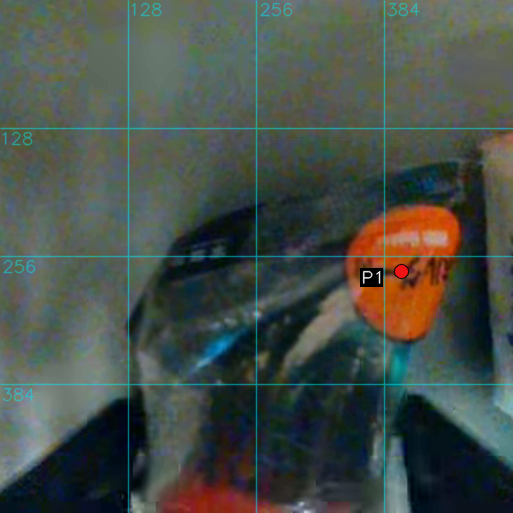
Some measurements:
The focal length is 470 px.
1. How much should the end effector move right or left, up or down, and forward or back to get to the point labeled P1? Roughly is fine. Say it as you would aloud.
Right: two centimetres, up: four centimetres, back: one centimetre
